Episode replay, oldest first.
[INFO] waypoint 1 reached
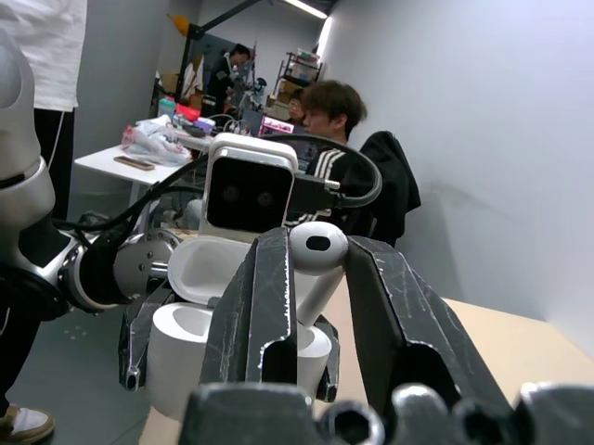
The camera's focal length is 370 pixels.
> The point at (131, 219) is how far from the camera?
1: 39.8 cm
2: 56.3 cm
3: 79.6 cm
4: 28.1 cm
4
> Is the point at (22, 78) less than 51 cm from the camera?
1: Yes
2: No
1
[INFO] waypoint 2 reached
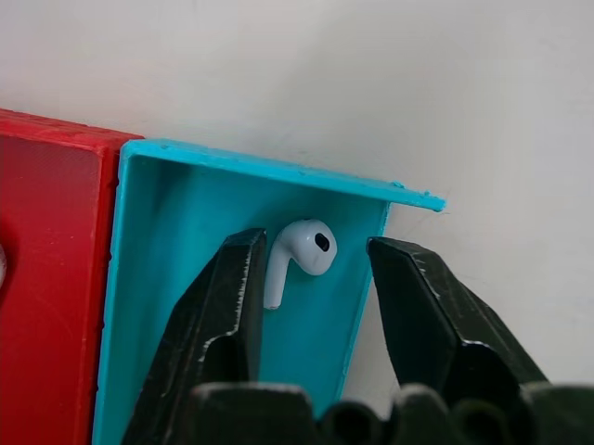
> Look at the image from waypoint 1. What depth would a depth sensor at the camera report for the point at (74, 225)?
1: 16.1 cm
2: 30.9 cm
2
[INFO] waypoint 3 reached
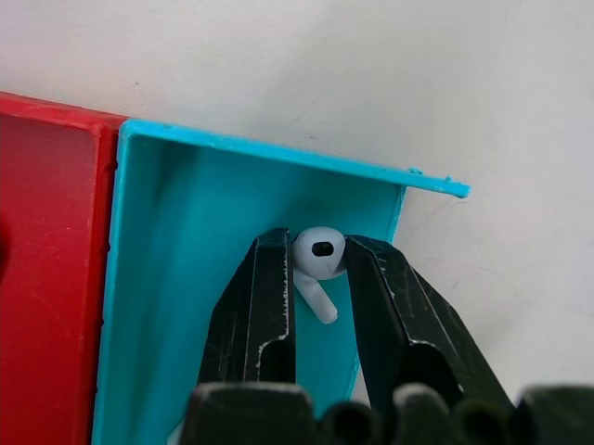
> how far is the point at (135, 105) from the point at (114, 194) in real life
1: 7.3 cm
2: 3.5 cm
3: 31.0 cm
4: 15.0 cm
2
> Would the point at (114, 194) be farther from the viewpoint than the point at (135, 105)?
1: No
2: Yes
1
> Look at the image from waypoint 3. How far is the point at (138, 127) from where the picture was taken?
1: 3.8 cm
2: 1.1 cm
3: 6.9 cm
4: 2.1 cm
3
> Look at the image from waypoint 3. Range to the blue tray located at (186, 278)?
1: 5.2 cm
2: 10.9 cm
2
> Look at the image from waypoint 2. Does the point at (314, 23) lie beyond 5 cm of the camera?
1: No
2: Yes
2
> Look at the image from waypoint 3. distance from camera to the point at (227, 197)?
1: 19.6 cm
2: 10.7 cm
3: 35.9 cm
2
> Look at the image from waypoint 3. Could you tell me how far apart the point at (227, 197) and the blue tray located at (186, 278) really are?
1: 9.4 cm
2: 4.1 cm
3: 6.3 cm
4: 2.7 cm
4
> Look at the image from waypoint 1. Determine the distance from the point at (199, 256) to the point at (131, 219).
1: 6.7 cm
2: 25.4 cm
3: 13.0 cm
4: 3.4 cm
3
